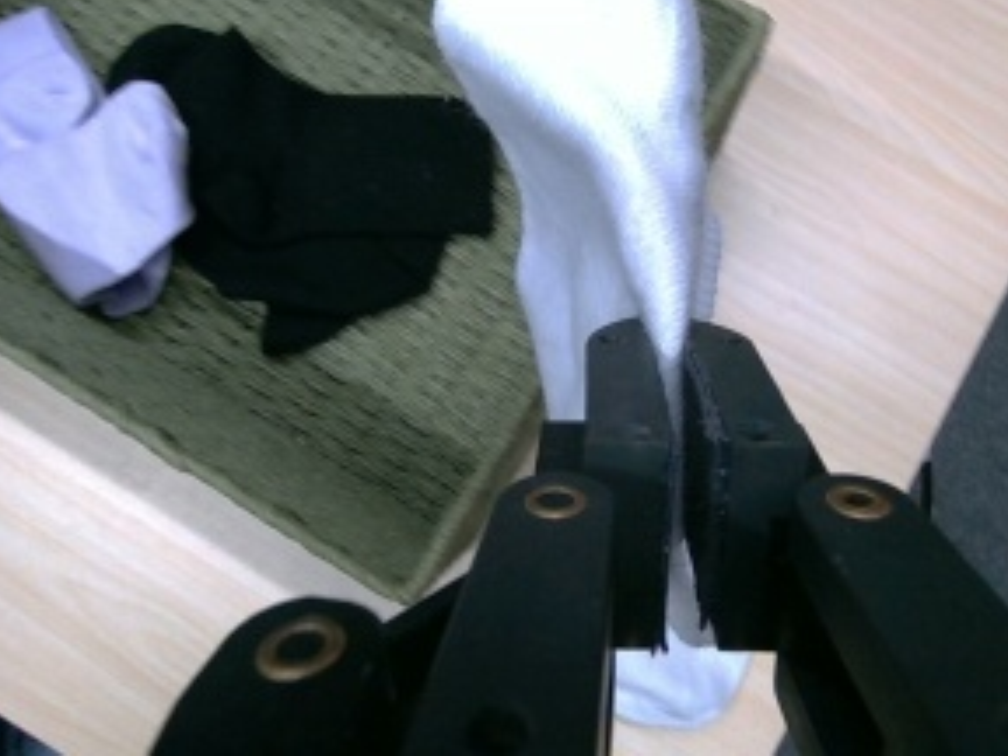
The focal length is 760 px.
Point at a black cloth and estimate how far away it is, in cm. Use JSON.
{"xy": [337, 180], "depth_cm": 38.7}
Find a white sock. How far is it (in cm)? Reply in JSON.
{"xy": [85, 190], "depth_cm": 36.4}
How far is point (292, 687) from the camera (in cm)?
5.3
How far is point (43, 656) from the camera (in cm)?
36.6
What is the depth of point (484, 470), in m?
0.264
